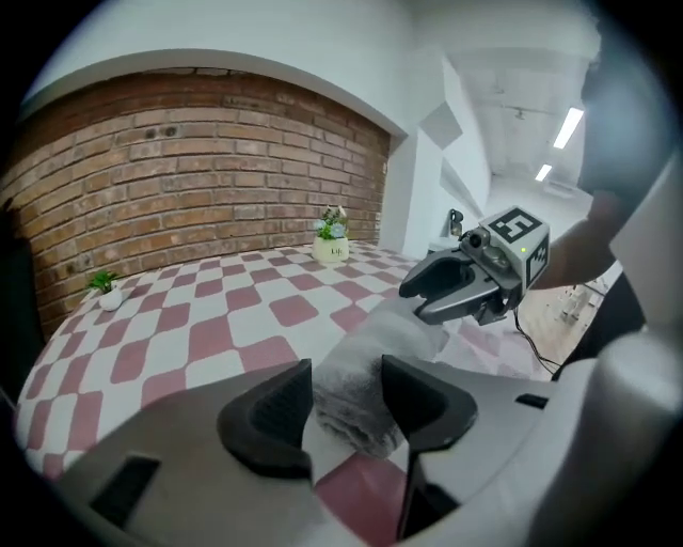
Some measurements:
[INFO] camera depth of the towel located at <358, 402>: 94 millimeters.
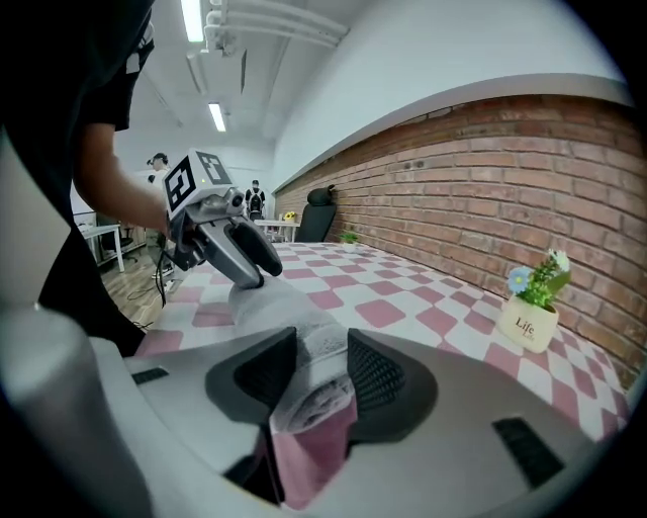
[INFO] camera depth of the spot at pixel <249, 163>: 3530 millimeters.
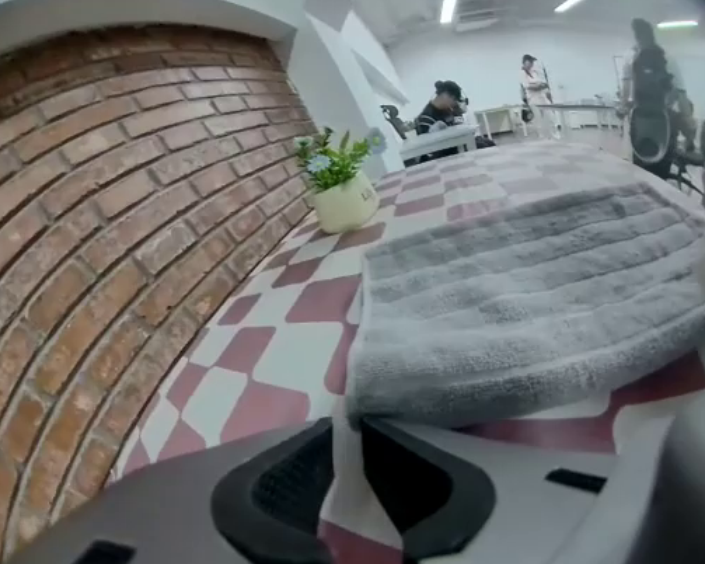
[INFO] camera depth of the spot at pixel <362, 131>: 783 millimeters.
